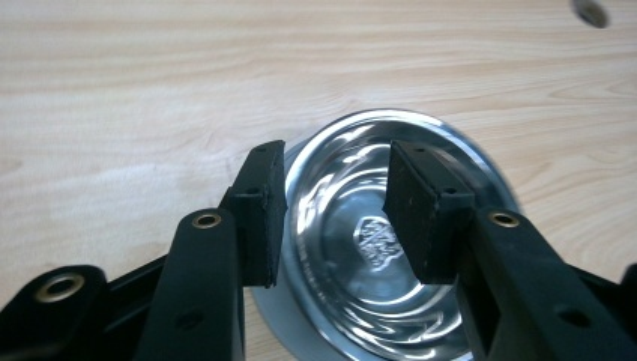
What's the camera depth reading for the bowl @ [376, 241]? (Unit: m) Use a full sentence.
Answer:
The distance from the camera to the bowl @ [376, 241] is 0.199 m.
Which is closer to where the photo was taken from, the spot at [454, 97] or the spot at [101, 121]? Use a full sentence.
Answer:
The nearer to the camera, of the spot at [454, 97] and the spot at [101, 121], is the spot at [101, 121].
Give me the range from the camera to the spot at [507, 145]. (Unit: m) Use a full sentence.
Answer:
Judging by eye, the spot at [507, 145] is 0.269 m from the camera.
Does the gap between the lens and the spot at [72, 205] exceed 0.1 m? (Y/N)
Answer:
Y.
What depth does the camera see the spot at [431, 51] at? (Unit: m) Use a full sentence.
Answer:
The camera's distance to the spot at [431, 51] comes out to 0.289 m.
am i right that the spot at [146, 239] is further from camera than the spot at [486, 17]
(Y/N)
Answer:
N.
